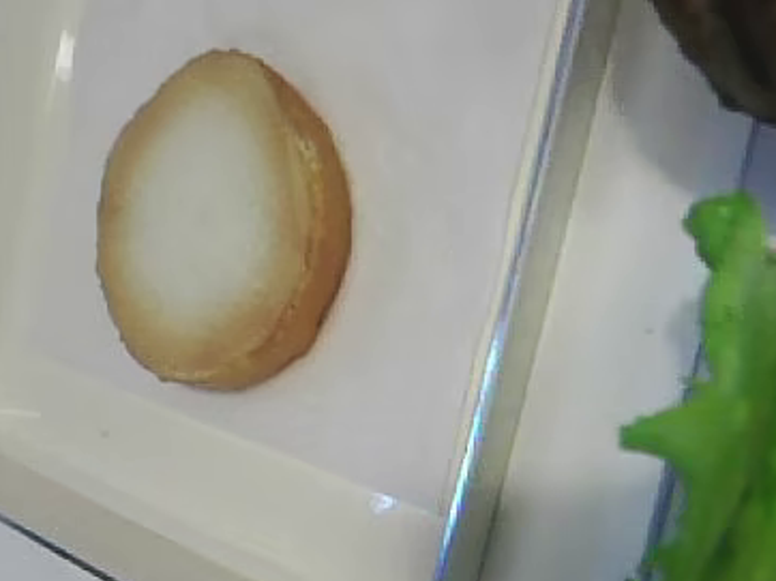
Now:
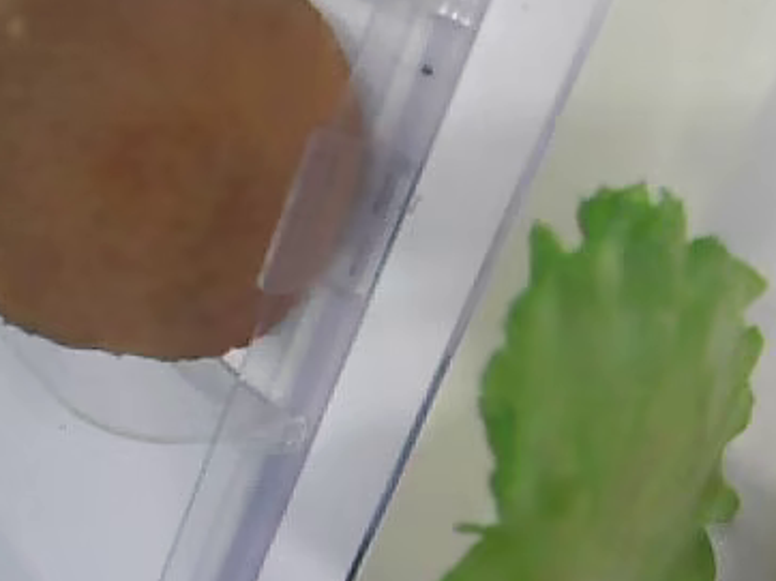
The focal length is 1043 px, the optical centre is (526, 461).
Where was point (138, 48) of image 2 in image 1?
out of view
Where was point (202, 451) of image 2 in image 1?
out of view
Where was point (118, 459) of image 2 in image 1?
out of view
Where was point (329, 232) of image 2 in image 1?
out of view
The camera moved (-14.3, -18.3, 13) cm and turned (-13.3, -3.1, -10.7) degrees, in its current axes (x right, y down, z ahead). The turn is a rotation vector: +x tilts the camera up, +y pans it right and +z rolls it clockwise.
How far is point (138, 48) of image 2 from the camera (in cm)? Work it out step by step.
In image 1: out of view, so can't triangulate
Depth ≈ 20.9 cm
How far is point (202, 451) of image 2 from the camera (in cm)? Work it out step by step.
In image 1: out of view, so can't triangulate
Depth ≈ 31.6 cm
